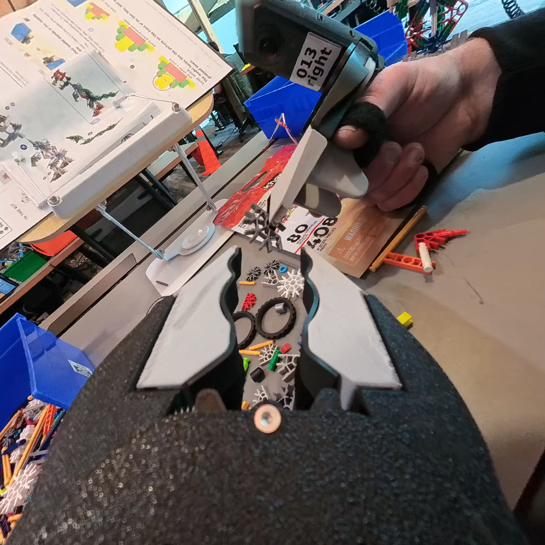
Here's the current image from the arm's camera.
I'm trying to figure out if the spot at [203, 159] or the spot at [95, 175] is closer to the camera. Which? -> The spot at [95, 175]
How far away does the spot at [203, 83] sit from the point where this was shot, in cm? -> 33.4 cm
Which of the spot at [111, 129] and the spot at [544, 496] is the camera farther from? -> The spot at [111, 129]
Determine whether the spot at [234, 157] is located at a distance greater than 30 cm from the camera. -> Yes
